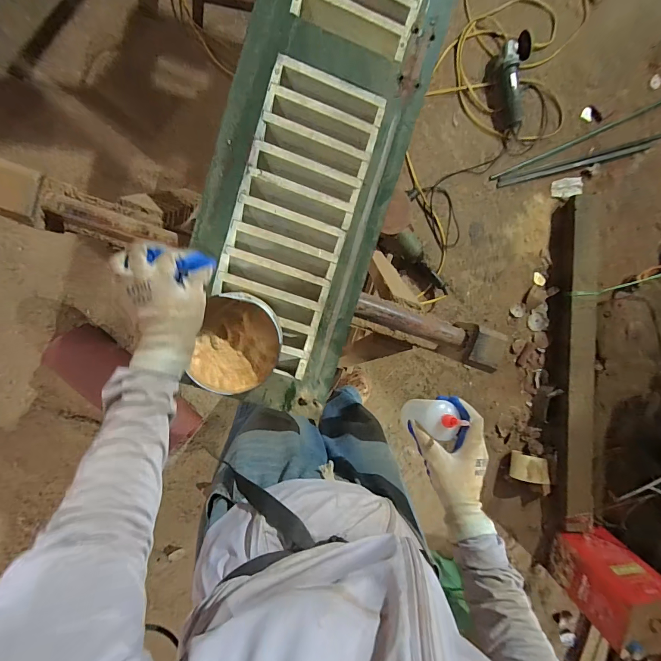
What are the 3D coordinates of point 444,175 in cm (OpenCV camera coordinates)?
(43.9, -59.6, 129.9)

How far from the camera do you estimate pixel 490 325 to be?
1.407 metres

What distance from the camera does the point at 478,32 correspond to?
4.123ft

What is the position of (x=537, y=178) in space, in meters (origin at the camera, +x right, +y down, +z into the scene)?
(0.835, -0.611, 1.363)

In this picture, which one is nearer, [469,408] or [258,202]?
[469,408]

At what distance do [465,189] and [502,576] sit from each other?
129.2cm

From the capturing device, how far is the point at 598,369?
5.033 feet

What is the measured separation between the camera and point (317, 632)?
0.682 feet

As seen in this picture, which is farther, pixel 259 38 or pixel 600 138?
pixel 600 138

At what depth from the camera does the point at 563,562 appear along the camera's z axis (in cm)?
150.9

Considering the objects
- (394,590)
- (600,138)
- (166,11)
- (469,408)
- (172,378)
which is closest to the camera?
(394,590)

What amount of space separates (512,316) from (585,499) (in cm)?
87.6

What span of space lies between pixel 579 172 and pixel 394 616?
171.4 centimetres

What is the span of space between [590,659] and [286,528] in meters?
2.336

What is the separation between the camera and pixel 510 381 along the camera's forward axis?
1.482 m

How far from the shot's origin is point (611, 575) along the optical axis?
1380 millimetres

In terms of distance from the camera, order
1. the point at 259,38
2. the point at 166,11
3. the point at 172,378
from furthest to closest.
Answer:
1. the point at 166,11
2. the point at 259,38
3. the point at 172,378

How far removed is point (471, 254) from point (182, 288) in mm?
1241

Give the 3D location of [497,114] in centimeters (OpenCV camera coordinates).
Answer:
(63.1, -81.9, 128.3)

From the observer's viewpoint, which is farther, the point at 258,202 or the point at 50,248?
the point at 50,248

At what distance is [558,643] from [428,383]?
1.507 m

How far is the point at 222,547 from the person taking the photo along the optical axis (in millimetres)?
398

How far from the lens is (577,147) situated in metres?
1.351
